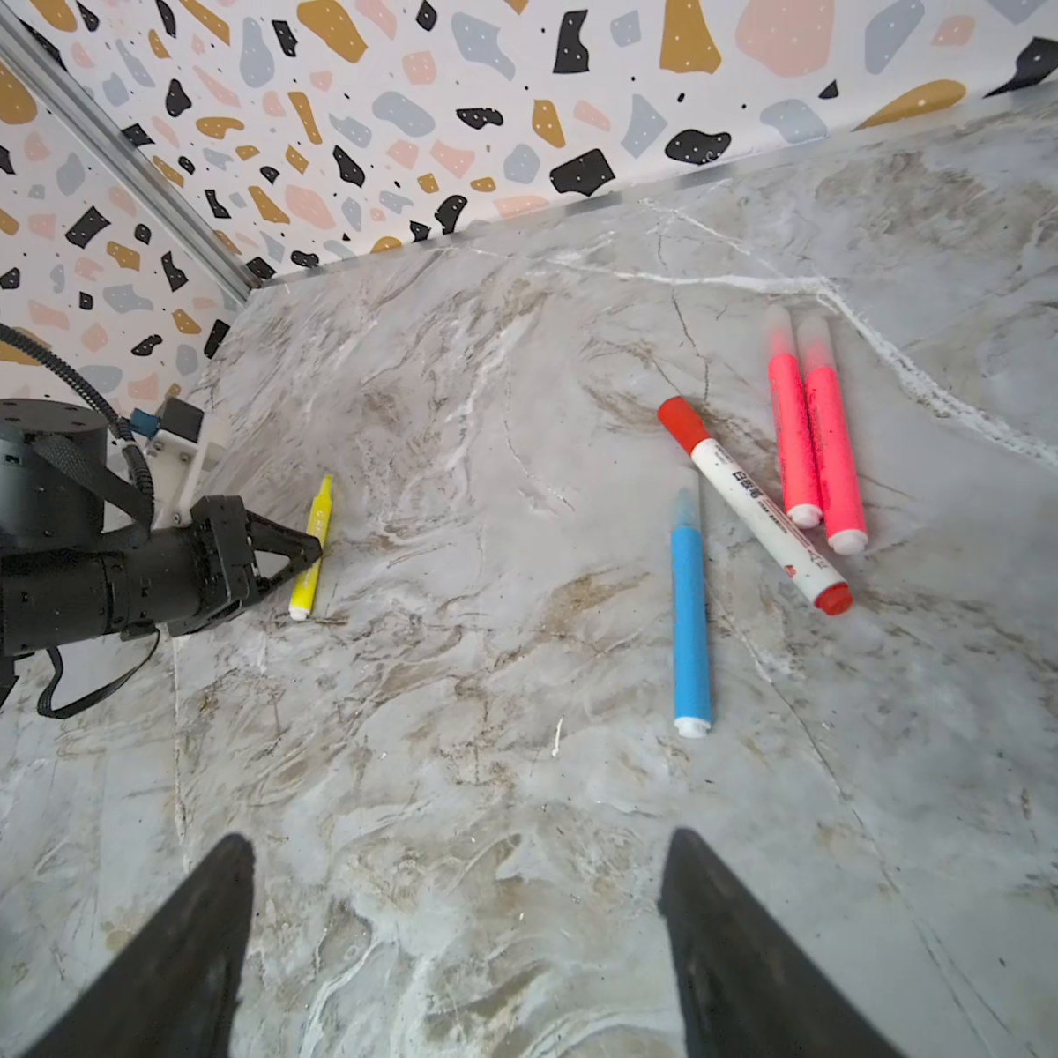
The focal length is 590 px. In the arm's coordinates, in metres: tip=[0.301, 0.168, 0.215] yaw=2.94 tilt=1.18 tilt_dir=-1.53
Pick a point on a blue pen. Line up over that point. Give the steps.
Blue pen: pixel (688, 621)
Where the gripper would land: (714, 955)
Error right in the picture ≈ 0.022 m, after correcting for the viewing angle (in raw pixels, the point is left of the landing spot)
Error up in the picture ≈ 0.123 m
Picture right, in the arm's axes = (cos(yaw), sin(yaw)) = (cos(2.94), sin(2.94)) = (-0.980, 0.200)
Picture up, in the arm's axes = (-sin(yaw), cos(yaw)) = (-0.200, -0.980)
Move = error right × picture right + error up × picture up = 0.022 × (-0.980, 0.200) + 0.123 × (-0.200, -0.980) = (-0.046, -0.116) m
New position = tip + move = (0.301, 0.168) + (-0.046, -0.116) = (0.255, 0.052) m
Distance to move = √((-0.046)² + (-0.116)²) = 0.125 m
Lined up to begin with (within 0.02 m)? 0.125 ≥ 0.02, so no
